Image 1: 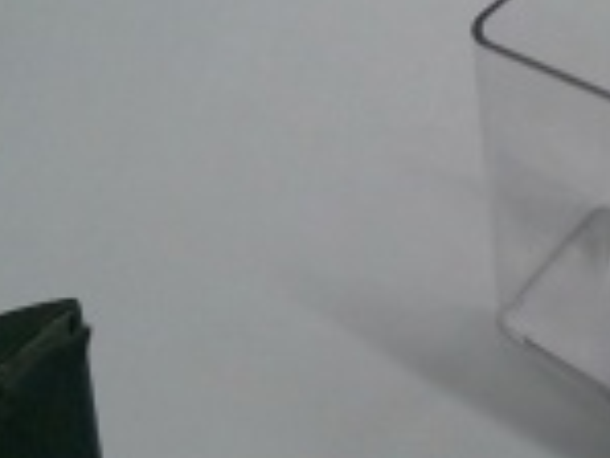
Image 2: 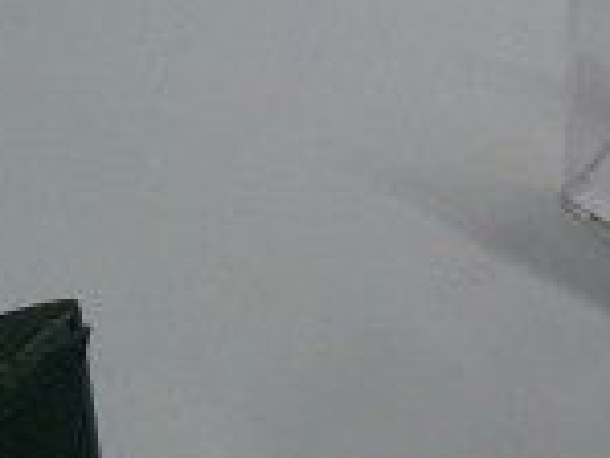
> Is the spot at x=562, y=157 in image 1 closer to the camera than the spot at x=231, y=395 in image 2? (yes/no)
yes
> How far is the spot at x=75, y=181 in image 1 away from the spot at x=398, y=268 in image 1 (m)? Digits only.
0.124
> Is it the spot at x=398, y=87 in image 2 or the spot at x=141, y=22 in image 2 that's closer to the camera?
spot at x=398, y=87 in image 2
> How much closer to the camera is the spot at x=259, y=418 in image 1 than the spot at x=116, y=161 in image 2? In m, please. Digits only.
0.057
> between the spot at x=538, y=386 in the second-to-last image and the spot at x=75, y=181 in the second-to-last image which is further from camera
spot at x=75, y=181 in the second-to-last image
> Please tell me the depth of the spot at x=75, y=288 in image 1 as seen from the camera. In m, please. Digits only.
0.294
